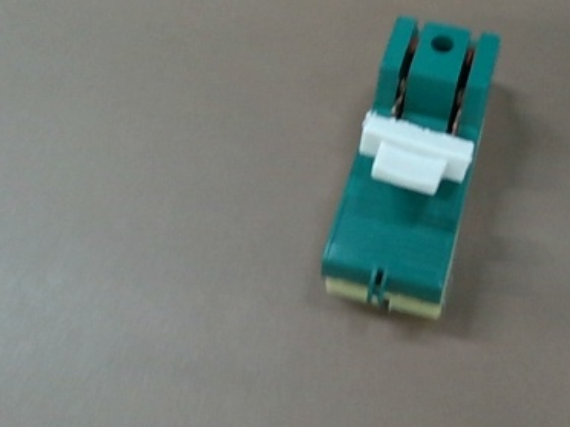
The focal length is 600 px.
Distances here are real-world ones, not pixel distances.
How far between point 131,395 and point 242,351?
0.04m

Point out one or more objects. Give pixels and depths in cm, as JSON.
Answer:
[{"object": "switch", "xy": [406, 198], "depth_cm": 20.8}]

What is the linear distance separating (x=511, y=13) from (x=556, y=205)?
4.43 inches

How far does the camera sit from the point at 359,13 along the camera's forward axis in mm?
300

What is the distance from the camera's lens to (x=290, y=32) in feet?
0.98

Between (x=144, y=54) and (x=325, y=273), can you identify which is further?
(x=144, y=54)

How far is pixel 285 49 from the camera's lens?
0.29 metres

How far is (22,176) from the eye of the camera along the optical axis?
27.3 centimetres

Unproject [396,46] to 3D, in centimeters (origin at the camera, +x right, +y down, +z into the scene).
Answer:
(4.2, -6.2, 22.1)

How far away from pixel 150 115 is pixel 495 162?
0.15 meters

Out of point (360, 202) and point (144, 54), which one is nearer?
point (360, 202)

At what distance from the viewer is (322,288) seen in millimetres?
228

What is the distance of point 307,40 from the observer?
0.29 meters

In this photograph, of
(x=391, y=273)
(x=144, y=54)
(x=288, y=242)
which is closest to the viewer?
(x=391, y=273)

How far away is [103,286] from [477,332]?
145 mm

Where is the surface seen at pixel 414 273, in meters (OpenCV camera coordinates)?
(0.043, 0.020, 0.195)

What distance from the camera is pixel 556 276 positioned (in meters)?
0.22

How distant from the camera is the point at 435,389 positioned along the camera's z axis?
203mm
